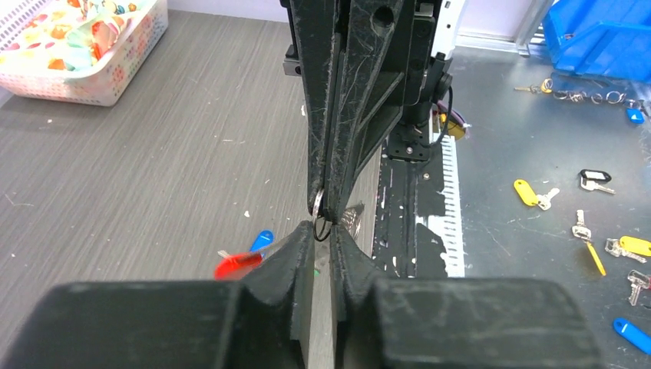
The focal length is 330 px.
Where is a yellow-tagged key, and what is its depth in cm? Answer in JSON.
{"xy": [525, 191], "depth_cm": 52.3}
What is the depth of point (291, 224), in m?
0.491
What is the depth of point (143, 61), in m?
0.683
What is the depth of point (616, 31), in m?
0.612
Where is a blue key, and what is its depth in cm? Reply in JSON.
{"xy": [627, 330], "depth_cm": 41.1}
